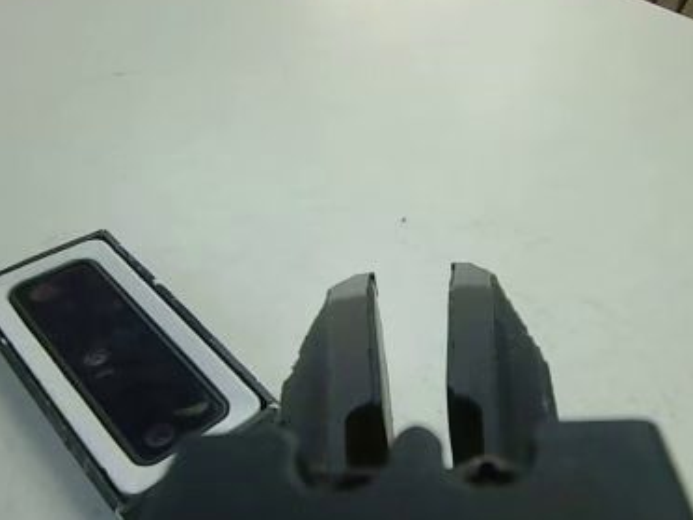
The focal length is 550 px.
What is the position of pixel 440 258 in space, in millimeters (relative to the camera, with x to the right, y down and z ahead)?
(44, -1, 258)

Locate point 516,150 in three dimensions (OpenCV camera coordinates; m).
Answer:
(0.106, -0.069, 0.338)

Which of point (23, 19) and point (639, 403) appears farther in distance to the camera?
point (23, 19)

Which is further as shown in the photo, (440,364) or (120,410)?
(440,364)

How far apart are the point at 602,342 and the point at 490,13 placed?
40.7 cm

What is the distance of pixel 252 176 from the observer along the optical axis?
301 mm

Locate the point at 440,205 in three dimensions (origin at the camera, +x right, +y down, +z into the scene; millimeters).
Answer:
(49, -29, 290)

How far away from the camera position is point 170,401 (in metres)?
0.175

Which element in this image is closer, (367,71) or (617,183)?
(617,183)

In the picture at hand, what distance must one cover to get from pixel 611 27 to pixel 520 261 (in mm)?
398

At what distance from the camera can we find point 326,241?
10.37 inches

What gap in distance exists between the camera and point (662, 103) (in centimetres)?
40.9

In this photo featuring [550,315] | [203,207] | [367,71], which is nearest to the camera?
[550,315]

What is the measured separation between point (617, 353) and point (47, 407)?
0.672 ft

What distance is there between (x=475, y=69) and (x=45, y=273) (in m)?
0.330

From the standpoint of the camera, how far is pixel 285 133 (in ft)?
1.103

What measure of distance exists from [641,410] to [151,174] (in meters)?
0.253

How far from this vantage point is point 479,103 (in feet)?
1.261

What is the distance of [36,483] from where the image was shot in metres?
0.176

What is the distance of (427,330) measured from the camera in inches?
8.80

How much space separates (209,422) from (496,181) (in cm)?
21.0

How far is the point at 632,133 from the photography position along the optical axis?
368 millimetres

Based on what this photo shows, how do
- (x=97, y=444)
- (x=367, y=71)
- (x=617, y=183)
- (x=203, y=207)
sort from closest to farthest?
(x=97, y=444), (x=203, y=207), (x=617, y=183), (x=367, y=71)
